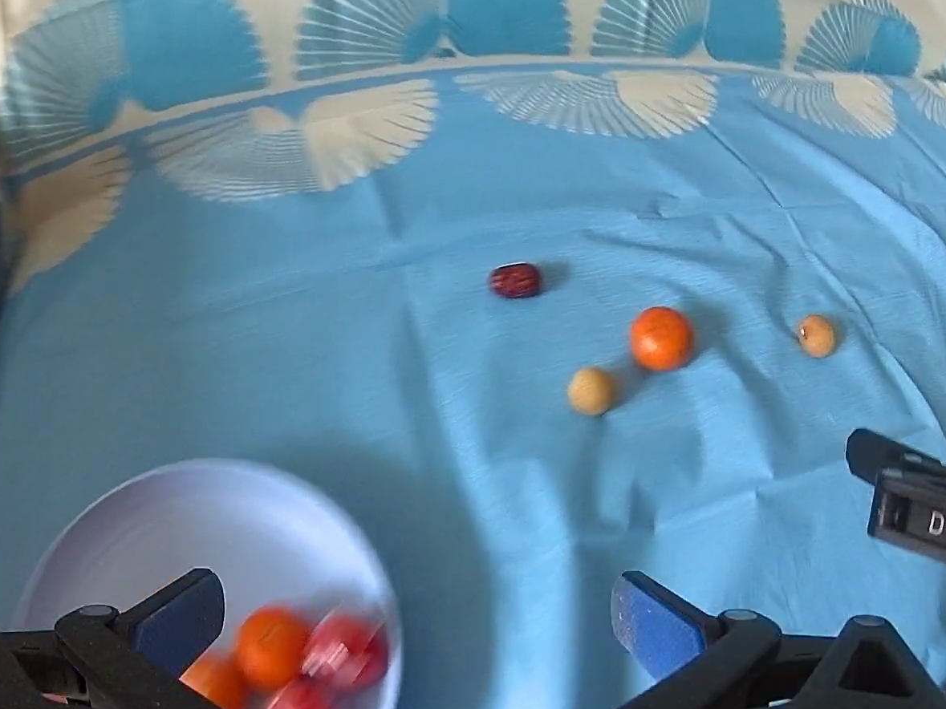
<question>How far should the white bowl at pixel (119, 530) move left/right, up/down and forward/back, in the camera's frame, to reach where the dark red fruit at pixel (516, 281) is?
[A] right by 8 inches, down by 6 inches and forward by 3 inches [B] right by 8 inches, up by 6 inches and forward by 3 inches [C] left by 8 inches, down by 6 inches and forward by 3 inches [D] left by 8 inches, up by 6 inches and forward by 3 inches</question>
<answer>B</answer>
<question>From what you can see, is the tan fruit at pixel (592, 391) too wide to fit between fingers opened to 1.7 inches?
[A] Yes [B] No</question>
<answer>B</answer>
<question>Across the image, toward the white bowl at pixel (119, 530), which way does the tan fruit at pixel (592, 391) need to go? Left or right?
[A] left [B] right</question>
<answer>A</answer>
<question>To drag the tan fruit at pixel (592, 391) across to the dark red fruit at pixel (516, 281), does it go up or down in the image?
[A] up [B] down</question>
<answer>A</answer>
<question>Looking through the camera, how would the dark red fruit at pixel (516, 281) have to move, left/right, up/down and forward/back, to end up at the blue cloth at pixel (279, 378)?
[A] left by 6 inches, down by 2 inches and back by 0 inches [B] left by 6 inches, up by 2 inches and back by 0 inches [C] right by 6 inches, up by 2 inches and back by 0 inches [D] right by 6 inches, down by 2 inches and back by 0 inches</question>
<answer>A</answer>
